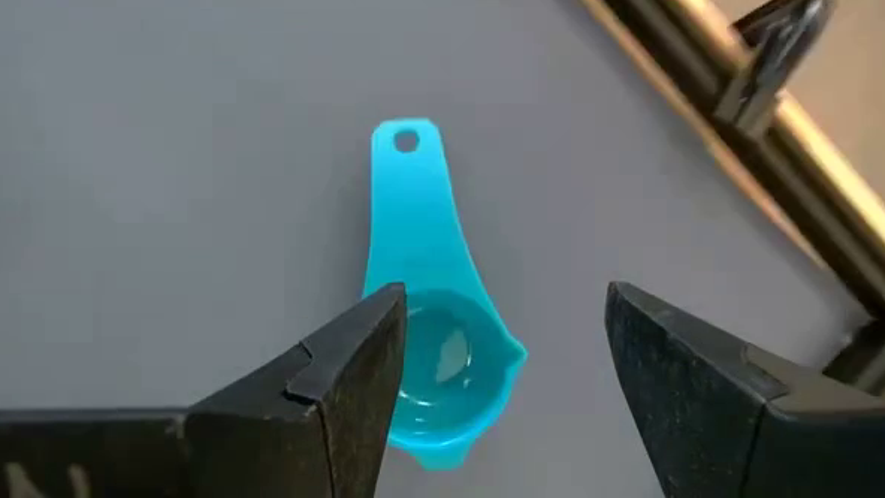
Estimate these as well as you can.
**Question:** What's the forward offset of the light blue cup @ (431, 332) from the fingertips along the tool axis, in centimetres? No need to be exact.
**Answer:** about 8 cm

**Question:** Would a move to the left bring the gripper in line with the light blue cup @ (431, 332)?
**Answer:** yes

